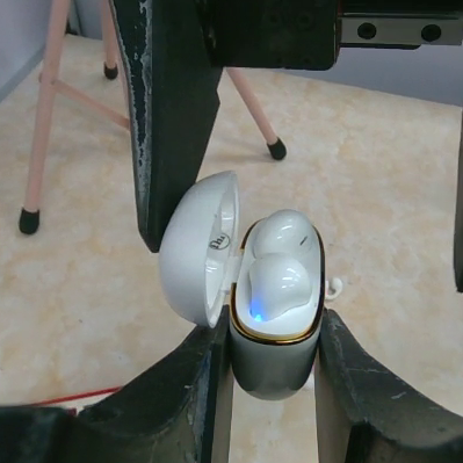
The glossy white earbud at x=279, y=274 is approximately 1.4 cm in width.
